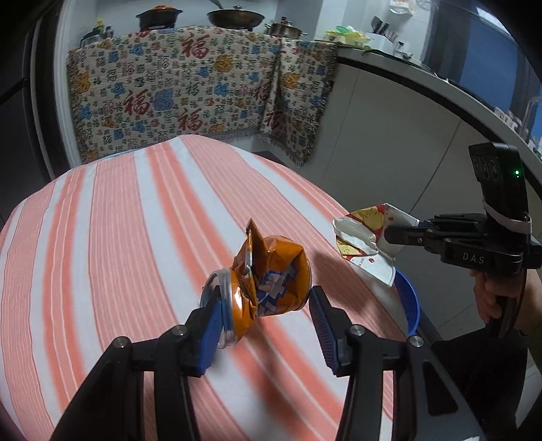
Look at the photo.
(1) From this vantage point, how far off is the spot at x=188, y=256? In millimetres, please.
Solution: Depth: 214mm.
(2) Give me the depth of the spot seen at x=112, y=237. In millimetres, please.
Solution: 207mm.
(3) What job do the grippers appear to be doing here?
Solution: picking up crumpled items
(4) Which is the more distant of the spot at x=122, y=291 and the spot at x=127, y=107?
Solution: The spot at x=127, y=107 is the more distant one.
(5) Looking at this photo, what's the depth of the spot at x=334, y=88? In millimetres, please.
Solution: 656mm.
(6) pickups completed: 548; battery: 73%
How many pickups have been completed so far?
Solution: So far, 548 pickups have been completed.
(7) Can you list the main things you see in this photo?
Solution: There are two black grippers, two crumpled shiny objects, a striped tablecloth, a patterned panel, some pans and something blue near the floor.
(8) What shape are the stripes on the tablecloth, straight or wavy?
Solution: straight
